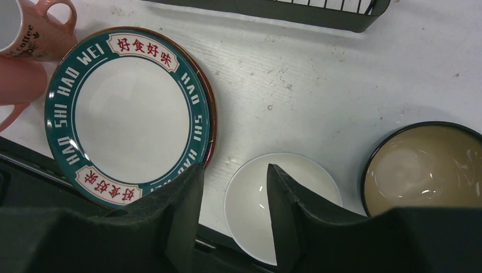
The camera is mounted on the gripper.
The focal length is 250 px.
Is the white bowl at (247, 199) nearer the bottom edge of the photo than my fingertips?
yes
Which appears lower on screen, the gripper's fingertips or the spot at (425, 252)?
the spot at (425, 252)
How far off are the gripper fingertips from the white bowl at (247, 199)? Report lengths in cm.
14.7
